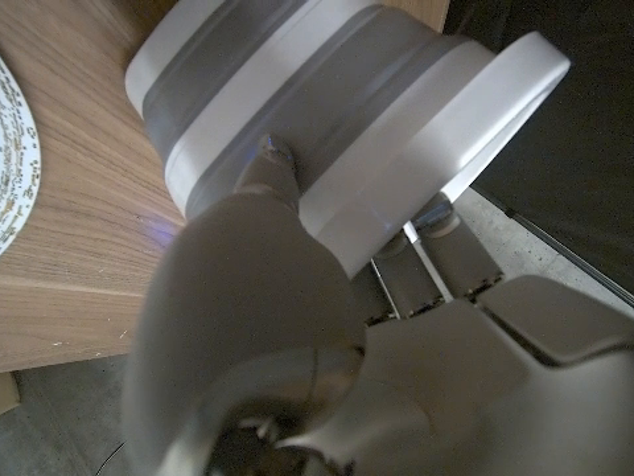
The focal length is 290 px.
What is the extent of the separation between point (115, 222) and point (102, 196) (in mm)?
34

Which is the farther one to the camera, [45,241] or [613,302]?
[613,302]

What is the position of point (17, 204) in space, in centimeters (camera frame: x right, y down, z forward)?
(-19.8, -2.0, 21.2)

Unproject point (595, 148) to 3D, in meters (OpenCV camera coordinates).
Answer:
(0.472, -0.139, 0.468)

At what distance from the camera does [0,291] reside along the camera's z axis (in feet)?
0.854

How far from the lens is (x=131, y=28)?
20.3 centimetres

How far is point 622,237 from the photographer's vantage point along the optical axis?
21.95 inches

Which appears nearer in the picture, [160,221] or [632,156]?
[160,221]

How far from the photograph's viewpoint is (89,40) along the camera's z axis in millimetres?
192

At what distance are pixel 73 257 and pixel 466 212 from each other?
37.89 inches

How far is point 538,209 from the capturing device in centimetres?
70.8

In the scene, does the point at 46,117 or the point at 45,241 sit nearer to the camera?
the point at 46,117

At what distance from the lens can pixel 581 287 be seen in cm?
78.2

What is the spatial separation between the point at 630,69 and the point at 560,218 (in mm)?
396

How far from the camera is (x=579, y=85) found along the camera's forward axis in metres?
0.418

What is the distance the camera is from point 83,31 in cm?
18.8

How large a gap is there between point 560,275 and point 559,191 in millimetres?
340
